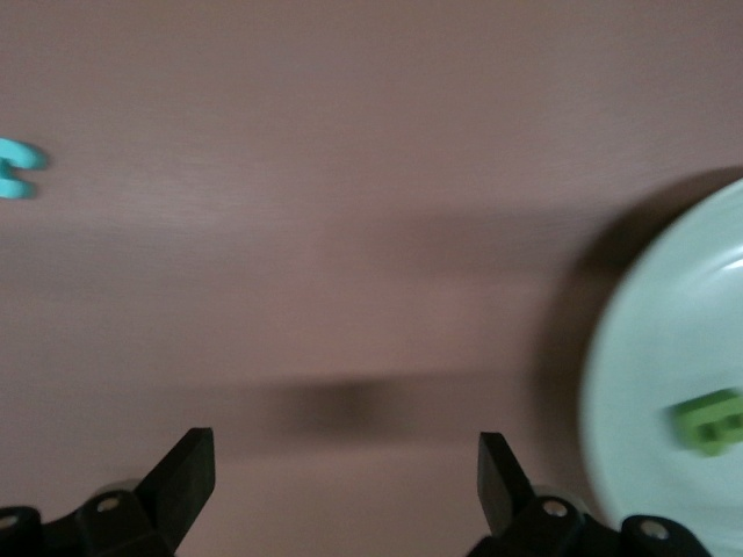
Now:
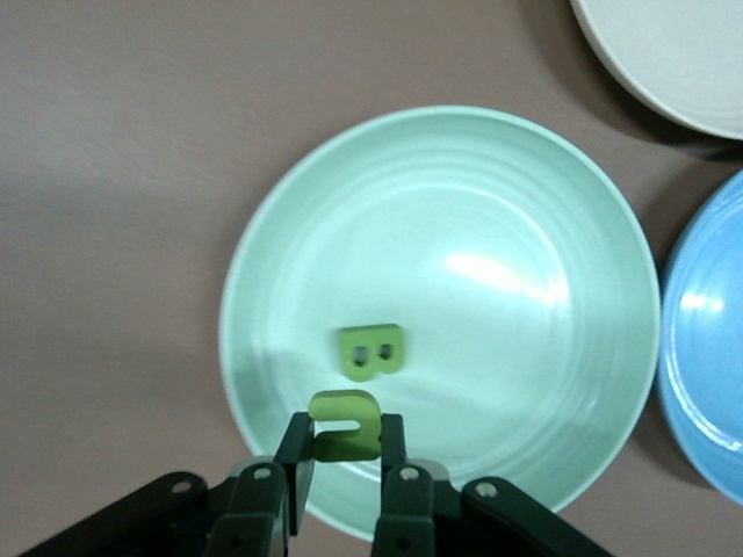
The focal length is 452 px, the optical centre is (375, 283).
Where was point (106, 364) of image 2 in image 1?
[433, 492]
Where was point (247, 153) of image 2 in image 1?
[523, 265]
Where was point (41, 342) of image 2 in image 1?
[373, 486]
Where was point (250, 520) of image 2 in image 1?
on the gripper
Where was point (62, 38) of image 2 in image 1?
[332, 209]
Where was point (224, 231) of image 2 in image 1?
[516, 345]
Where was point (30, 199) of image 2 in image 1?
[337, 362]
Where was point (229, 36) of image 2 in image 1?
[482, 158]
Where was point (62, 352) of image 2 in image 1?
[393, 490]
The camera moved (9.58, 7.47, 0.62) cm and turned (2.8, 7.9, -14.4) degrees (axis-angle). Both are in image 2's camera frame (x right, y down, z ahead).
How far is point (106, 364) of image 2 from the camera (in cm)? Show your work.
Match in image 1: (433, 492)
Lens distortion: small
Corrected for the turn = (433, 492) rotated by (-2.8, -7.9, 14.4) degrees = (314, 519)
Shift in x = 314 - 106 = 208 px
Pixels from centre = 314 - 375 = -61 px
Depth = (focal length × move right - pixels from centre × move ahead) / shift = (452 × 9.58 - (-61) × 0.62) / 208 = (4330.16 - (-37.82)) / 208 = 4367.98 / 208 = 21.0 cm
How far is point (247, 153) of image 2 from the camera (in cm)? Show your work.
Match in image 1: (523, 265)
Lens distortion: small
Corrected for the turn = (523, 265) rotated by (-2.8, -7.9, 14.4) degrees = (454, 316)
Shift in x = 454 - 247 = 207 px
Pixels from centre = 454 - 375 = 79 px
Depth = (focal length × move right - pixels from centre × move ahead) / shift = (452 × 9.58 - 79 × 0.62) / 207 = (4330.16 - 48.98) / 207 = 4281.18 / 207 = 20.7 cm
